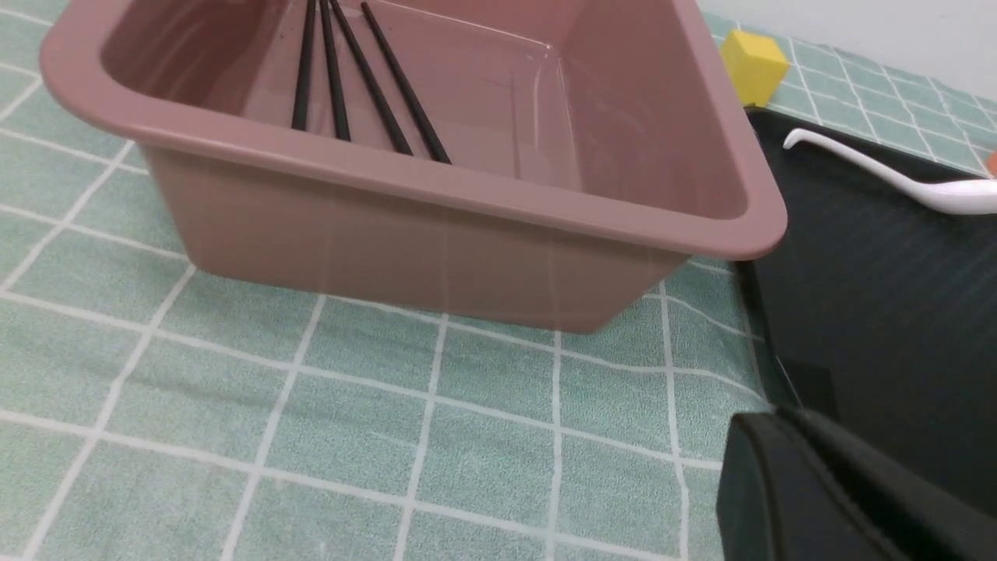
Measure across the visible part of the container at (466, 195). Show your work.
Real size ≈ 20.0 cm
Edge pixels: (149, 166), (768, 166)
Size in the image = 768 - 149 = 619 px
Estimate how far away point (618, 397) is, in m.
0.28
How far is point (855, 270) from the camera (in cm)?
37.9
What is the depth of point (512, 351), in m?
0.28
